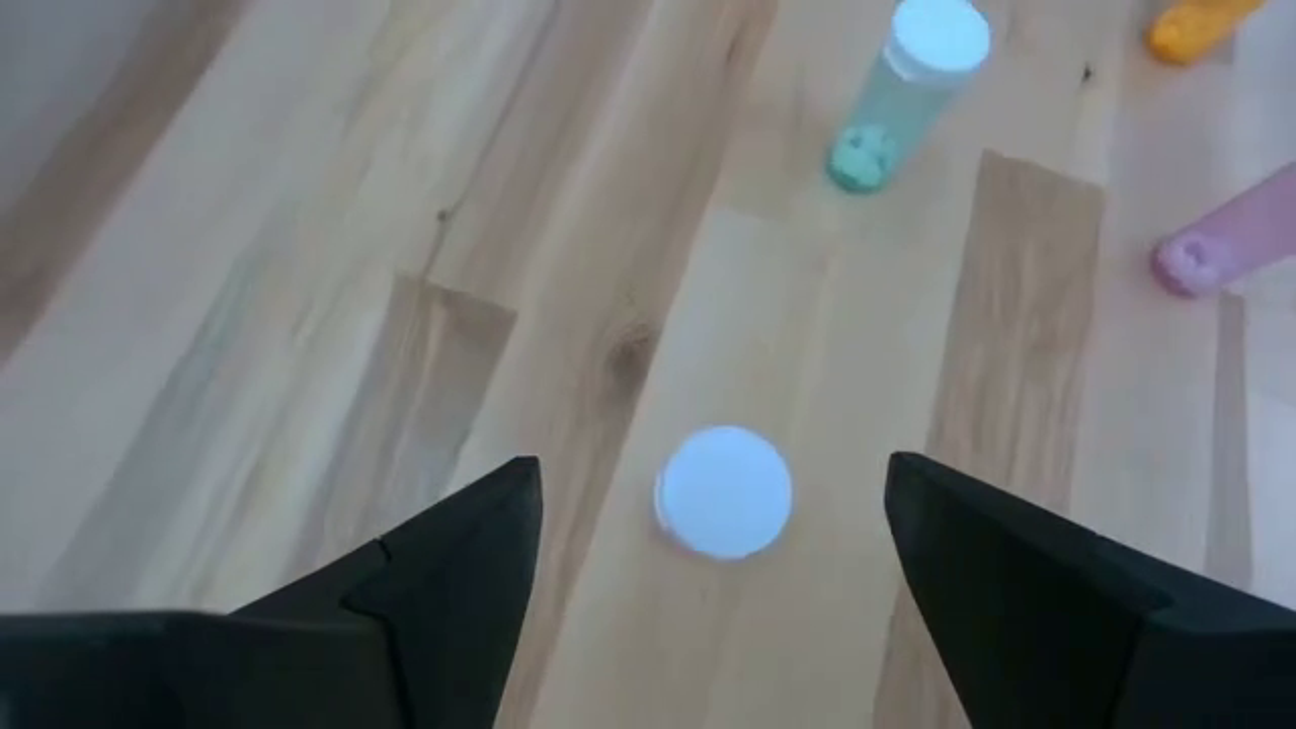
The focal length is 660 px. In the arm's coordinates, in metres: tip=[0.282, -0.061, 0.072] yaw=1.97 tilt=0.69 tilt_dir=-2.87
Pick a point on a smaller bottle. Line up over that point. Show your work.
Smaller bottle: pixel (934, 53)
Spot straight below the gripper: (694, 503)
Offset right in the picture ≈ 0.063 m
Offset up in the picture ≈ 0.114 m
Picture right, in the arm's axes = (cos(yaw), sin(yaw)) = (cos(1.97), sin(1.97)) = (-0.389, 0.921)
Picture up, in the arm's axes = (-sin(yaw), cos(yaw)) = (-0.921, -0.389)
Move = offset right * picture right + offset up * picture up = 0.063 * (-0.389, 0.921) + 0.114 * (-0.921, -0.389) = (-0.130, 0.014) m
New position = tip + move = (0.282, -0.061) + (-0.130, 0.014) = (0.152, -0.047) m
Length of the move = sqrt((-0.130)^2 + 0.014^2) = 0.131 m
Lined up before the move (within 0.02 m)? 0.131 >= 0.02, so no
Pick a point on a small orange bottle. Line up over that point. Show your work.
Small orange bottle: pixel (1177, 47)
Spot straight below the gripper: (694, 503)
Offset right in the picture ≈ 0.198 m
Offset up in the picture ≈ 0.181 m
Picture right, in the arm's axes = (cos(yaw), sin(yaw)) = (cos(1.97), sin(1.97)) = (-0.389, 0.921)
Picture up, in the arm's axes = (-sin(yaw), cos(yaw)) = (-0.921, -0.389)
Move = offset right * picture right + offset up * picture up = 0.198 * (-0.389, 0.921) + 0.181 * (-0.921, -0.389) = (-0.244, 0.112) m
New position = tip + move = (0.282, -0.061) + (-0.244, 0.112) = (0.038, 0.051) m
Length of the move = sqrt((-0.244)^2 + 0.112^2) = 0.268 m
Lined up before the move (within 0.02 m)? 0.268 >= 0.02, so no
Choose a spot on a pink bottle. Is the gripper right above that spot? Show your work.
Pink bottle: pixel (1240, 239)
Spot straight below the gripper: (694, 503)
Offset right in the picture ≈ 0.175 m
Offset up in the picture ≈ 0.085 m
Picture right, in the arm's axes = (cos(yaw), sin(yaw)) = (cos(1.97), sin(1.97)) = (-0.389, 0.921)
Picture up, in the arm's axes = (-sin(yaw), cos(yaw)) = (-0.921, -0.389)
Move = offset right * picture right + offset up * picture up = 0.175 * (-0.389, 0.921) + 0.085 * (-0.921, -0.389) = (-0.146, 0.128) m
New position = tip + move = (0.282, -0.061) + (-0.146, 0.128) = (0.136, 0.067) m
Length of the move = sqrt((-0.146)^2 + 0.128^2) = 0.194 m
Lined up (within 0.02 m)? 0.194 >= 0.02, so no
